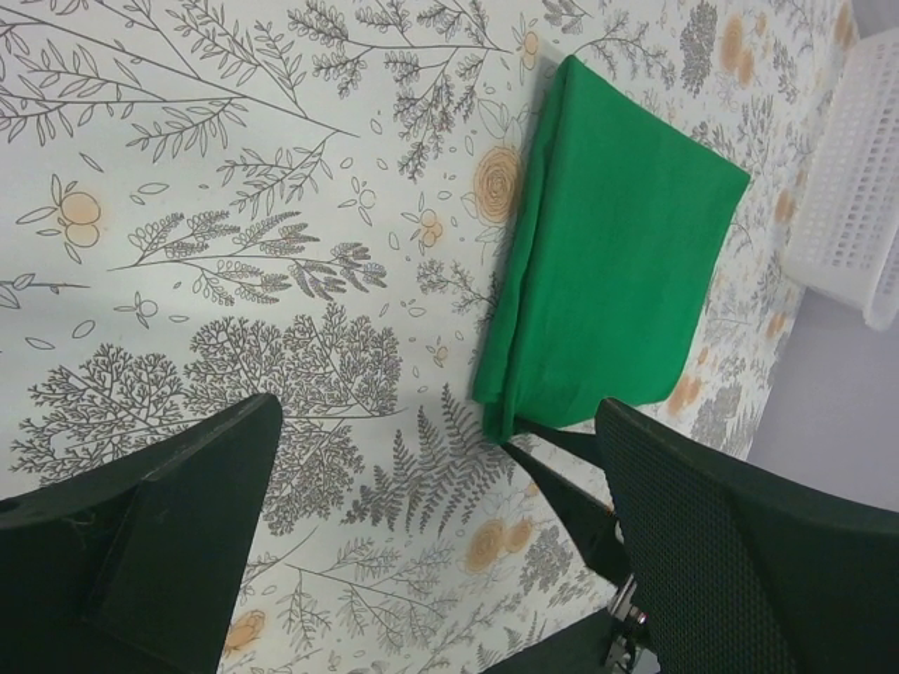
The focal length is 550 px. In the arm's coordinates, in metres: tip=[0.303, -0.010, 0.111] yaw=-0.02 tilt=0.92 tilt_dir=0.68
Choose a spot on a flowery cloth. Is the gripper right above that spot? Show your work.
Flowery cloth: pixel (257, 197)
Spot straight below the gripper: (257, 327)
Error right in the picture ≈ 0.005 m
Error up in the picture ≈ 0.050 m
Picture right, in the arm's axes = (cos(yaw), sin(yaw)) = (cos(-0.02), sin(-0.02)) = (1.000, -0.020)
Picture up, in the arm's axes = (-sin(yaw), cos(yaw)) = (0.020, 1.000)
Move = error right × picture right + error up × picture up = 0.005 × (1.000, -0.020) + 0.050 × (0.020, 1.000) = (0.006, 0.050) m
Goal = tip + move = (0.303, -0.010) + (0.006, 0.050) = (0.309, 0.040) m
Distance to move = √(0.006² + 0.050²) = 0.050 m
Lined up (within 0.02 m)? 0.050 ≥ 0.02, so no
